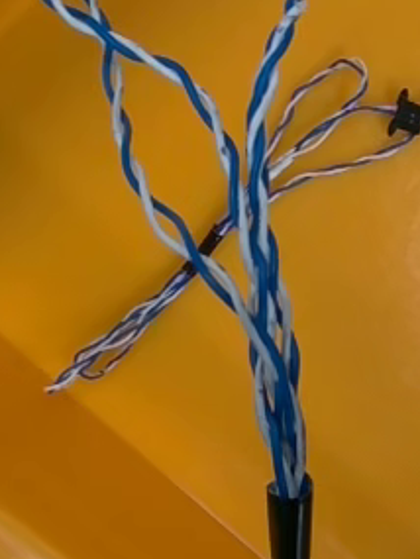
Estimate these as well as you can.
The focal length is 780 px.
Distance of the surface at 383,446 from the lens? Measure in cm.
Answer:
28.9
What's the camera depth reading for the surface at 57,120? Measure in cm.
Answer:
24.3
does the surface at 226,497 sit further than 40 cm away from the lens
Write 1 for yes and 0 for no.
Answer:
0
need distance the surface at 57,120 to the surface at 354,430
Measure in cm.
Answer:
15.1
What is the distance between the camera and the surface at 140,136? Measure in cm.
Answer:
24.5
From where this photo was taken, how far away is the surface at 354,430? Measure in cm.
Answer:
28.5
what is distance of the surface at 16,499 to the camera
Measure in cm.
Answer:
22.6
